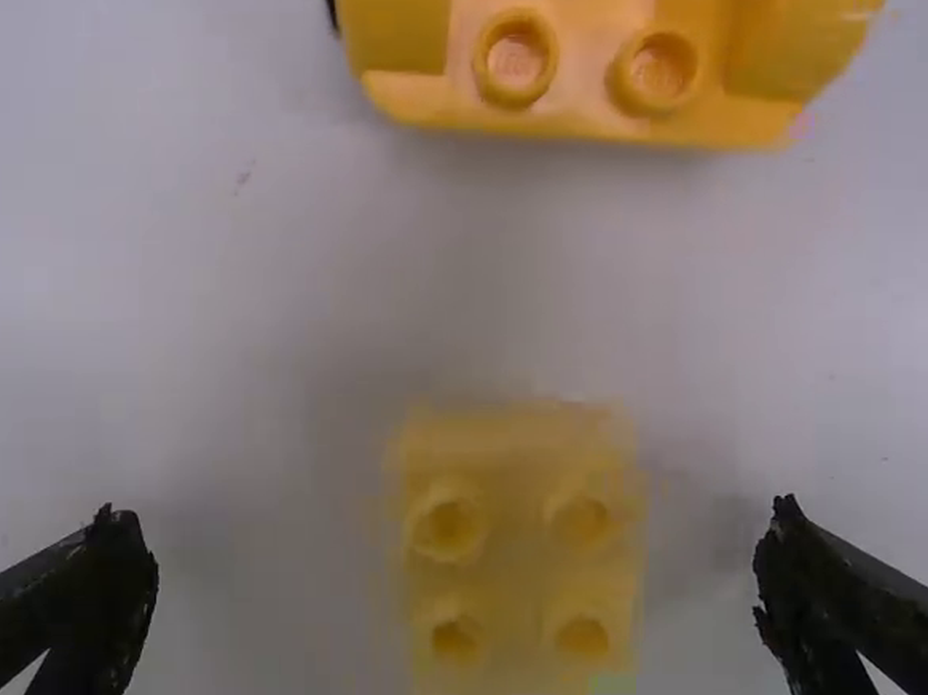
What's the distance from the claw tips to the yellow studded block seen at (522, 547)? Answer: roughly 15 millimeters
